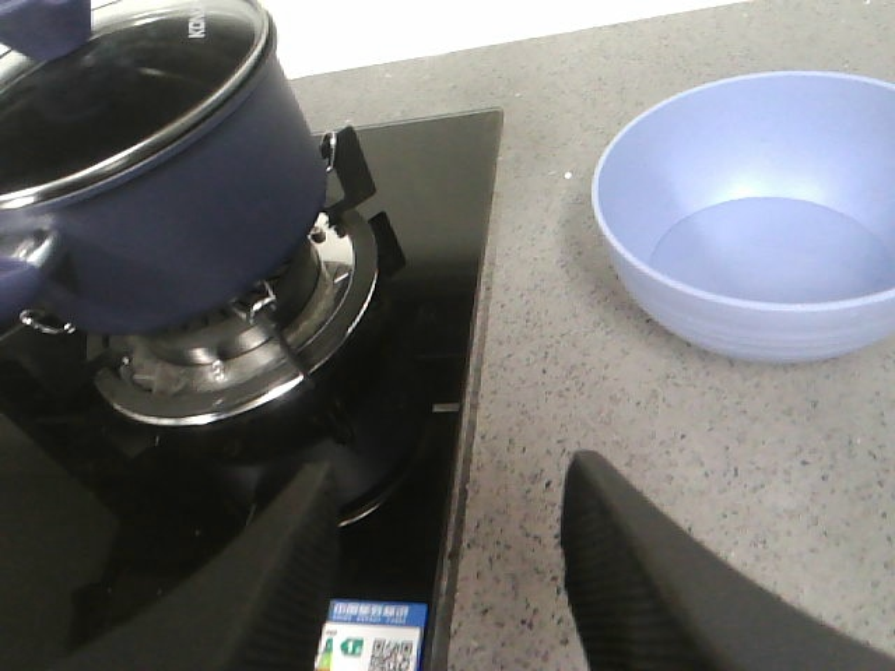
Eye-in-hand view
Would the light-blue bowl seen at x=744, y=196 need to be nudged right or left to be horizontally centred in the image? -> left
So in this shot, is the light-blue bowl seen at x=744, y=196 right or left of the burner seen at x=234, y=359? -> right
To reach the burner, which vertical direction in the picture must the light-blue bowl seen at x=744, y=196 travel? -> down
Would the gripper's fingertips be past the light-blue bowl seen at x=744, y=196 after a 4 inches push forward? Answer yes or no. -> no
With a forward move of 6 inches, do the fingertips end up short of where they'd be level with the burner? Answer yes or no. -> yes
